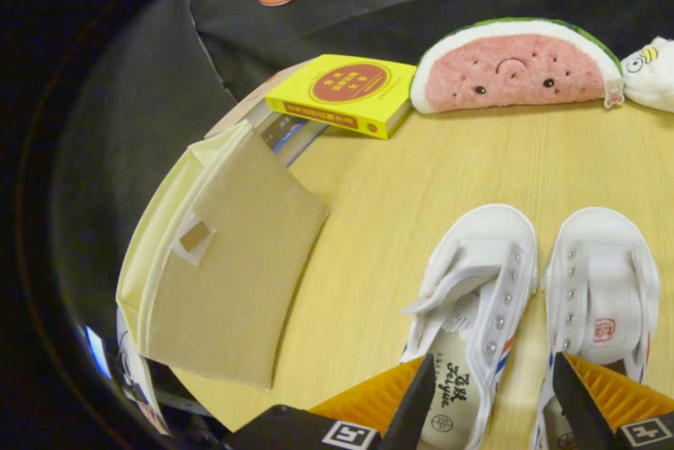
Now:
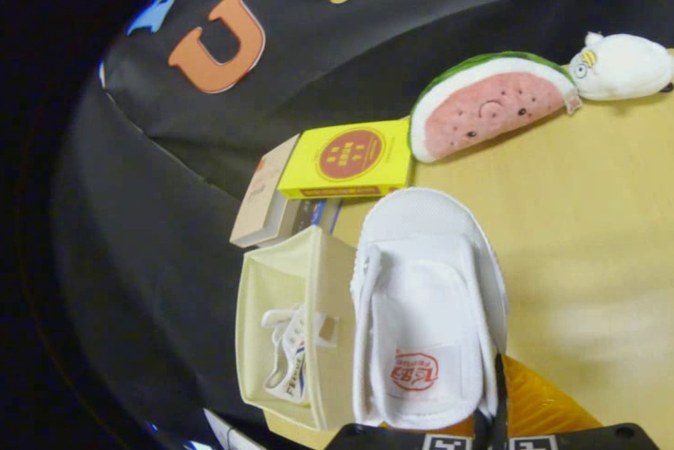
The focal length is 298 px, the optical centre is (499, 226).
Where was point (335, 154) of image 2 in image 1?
[335, 79]
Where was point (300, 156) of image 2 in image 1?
[303, 73]
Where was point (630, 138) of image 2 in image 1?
[666, 151]
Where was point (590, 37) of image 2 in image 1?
[657, 39]
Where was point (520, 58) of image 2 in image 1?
[569, 29]
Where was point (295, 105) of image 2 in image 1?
[330, 33]
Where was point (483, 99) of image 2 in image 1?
[508, 54]
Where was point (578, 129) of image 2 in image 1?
[610, 127]
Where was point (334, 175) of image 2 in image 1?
[321, 97]
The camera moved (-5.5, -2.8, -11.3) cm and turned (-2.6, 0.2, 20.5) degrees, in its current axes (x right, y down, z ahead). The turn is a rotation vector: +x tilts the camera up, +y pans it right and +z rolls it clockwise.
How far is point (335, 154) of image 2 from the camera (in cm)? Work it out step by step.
Same point in image 1: (335, 79)
Lens distortion: too large to triangulate
Depth ≈ 48.7 cm
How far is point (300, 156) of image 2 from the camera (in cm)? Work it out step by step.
Same point in image 1: (303, 73)
Lens distortion: too large to triangulate
Depth ≈ 48.5 cm
